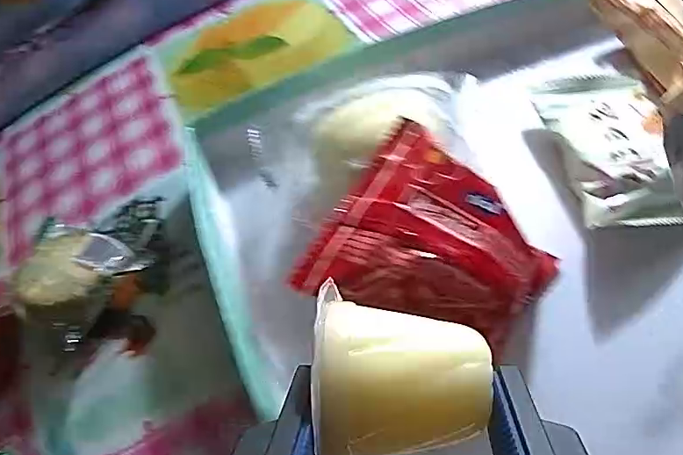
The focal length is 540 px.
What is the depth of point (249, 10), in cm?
33.8
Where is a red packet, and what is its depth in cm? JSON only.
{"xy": [427, 239], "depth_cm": 17.0}
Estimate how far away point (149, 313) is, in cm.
22.7
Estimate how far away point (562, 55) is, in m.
0.279
